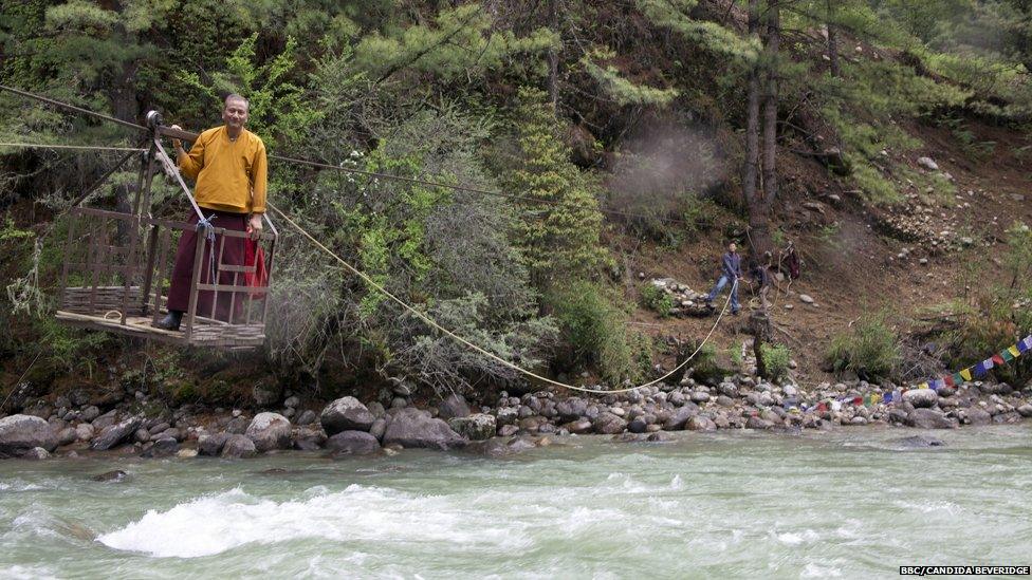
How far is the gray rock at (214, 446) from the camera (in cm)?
1113.3
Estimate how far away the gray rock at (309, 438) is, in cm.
1155.5
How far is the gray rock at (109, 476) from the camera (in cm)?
960.2
